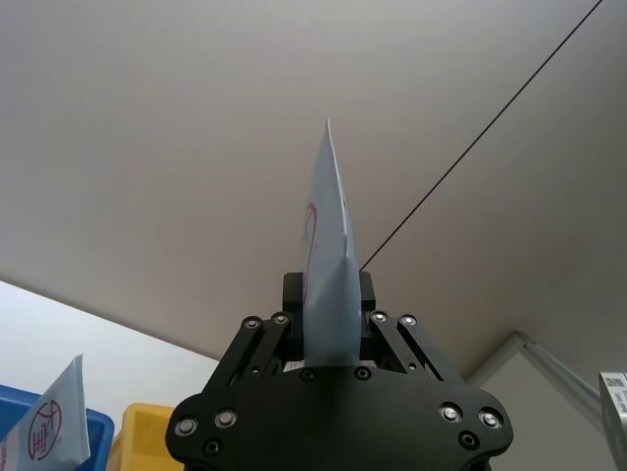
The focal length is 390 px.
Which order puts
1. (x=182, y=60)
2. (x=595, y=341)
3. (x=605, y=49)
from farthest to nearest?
(x=595, y=341) > (x=605, y=49) > (x=182, y=60)

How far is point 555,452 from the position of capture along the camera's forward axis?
877 millimetres

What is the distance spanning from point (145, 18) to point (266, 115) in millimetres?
193

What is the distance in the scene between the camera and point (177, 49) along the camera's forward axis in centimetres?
50.4

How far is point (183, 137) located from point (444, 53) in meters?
0.427

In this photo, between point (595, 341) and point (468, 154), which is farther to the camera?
point (595, 341)

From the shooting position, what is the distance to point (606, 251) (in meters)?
1.011

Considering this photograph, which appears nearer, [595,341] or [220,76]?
[220,76]

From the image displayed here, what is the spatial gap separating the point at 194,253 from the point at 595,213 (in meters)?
0.927

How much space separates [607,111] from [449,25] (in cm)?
43.8

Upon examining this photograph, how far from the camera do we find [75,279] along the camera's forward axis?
599mm

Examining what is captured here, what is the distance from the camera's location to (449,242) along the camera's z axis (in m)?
0.817

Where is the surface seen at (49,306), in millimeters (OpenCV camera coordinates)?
(-395, 106, 574)

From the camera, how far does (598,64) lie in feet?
2.392

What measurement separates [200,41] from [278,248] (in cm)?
33.9

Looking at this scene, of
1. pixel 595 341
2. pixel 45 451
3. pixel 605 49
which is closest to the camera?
pixel 45 451

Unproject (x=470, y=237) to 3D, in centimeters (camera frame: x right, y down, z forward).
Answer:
(33.8, 0.4, 83.2)

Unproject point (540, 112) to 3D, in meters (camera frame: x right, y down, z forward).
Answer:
(0.435, -0.236, 0.736)

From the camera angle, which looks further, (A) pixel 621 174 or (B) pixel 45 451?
(A) pixel 621 174

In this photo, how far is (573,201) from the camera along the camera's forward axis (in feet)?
2.893

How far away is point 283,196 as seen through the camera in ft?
2.098

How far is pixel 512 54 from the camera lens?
659 mm

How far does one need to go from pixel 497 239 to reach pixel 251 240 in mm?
552
